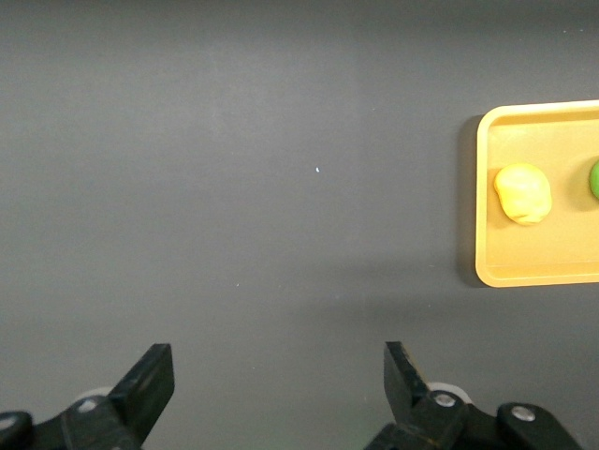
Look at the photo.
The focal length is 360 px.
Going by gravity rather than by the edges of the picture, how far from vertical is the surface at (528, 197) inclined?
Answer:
80 deg
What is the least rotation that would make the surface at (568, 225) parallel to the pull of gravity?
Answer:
90 deg
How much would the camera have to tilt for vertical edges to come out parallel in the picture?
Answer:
81 deg
